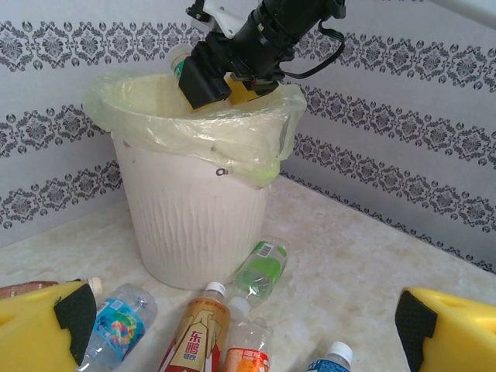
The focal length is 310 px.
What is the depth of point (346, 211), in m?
0.727
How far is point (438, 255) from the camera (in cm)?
61.0
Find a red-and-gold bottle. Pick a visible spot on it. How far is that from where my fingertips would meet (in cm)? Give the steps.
Where the fingertips would meet: pixel (245, 299), depth ≈ 9.4 cm
Red-and-gold bottle: pixel (194, 341), depth ≈ 35.9 cm
Ahead = object depth − fingertip depth = 35.9 − 9.4 = 26.5 cm
Right of the fingertips ≈ -5.8 cm
Down from the fingertips ≈ 14.7 cm
Total distance = √(ahead² + right² + down²) = √(26.5² + (-5.8)² + 14.7²) = 30.9 cm
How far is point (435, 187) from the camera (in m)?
0.662
